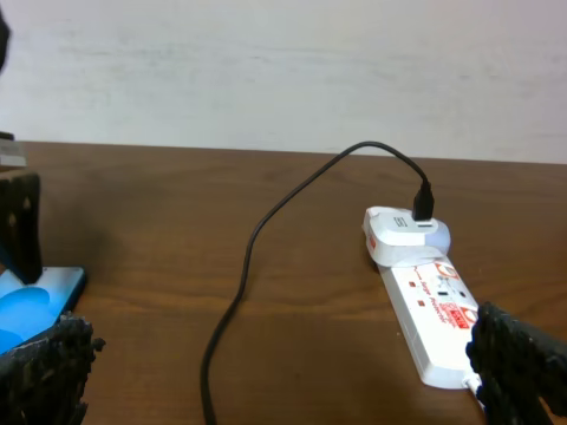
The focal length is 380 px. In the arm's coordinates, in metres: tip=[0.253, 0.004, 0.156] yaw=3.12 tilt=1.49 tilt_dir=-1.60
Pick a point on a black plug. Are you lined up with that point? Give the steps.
Black plug: at (424, 198)
Where the gripper would land if lowered straight down: below the image
Gap right in the image ≈ 0.136 m
Gap up in the image ≈ 0.231 m
Image right, in the arm's axes = (cos(yaw), sin(yaw)) = (cos(3.12), sin(3.12)) = (-1.000, 0.022)
Image up, in the arm's axes = (-sin(yaw), cos(yaw)) = (-0.022, -1.000)
Move = gap right × image right + gap up × image up = 0.136 × (-1.000, 0.022) + 0.231 × (-0.022, -1.000) = (-0.141, -0.228) m
Target = tip + move = (0.253, 0.004) + (-0.141, -0.228) = (0.112, -0.224) m
Distance to move = √((-0.141)² + (-0.228)²) = 0.268 m
Lined up (within 0.02 m)? 0.268 ≥ 0.02, so no
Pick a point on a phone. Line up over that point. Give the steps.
Phone: at (18, 308)
Where the gripper would land if lowered straight down: below the image
Gap right in the image ≈ -0.196 m
Gap up in the image ≈ 0.159 m
Image right, in the arm's axes = (cos(yaw), sin(yaw)) = (cos(3.12), sin(3.12)) = (-1.000, 0.022)
Image up, in the arm's axes = (-sin(yaw), cos(yaw)) = (-0.022, -1.000)
Move = gap right × image right + gap up × image up = -0.196 × (-1.000, 0.022) + 0.159 × (-0.022, -1.000) = (0.193, -0.163) m
Target = tip + move = (0.253, 0.004) + (0.193, -0.163) = (0.446, -0.159) m
Distance to move = √(0.193² + (-0.163)²) = 0.253 m
Lined up before the move (within 0.02 m)? 0.253 ≥ 0.02, so no
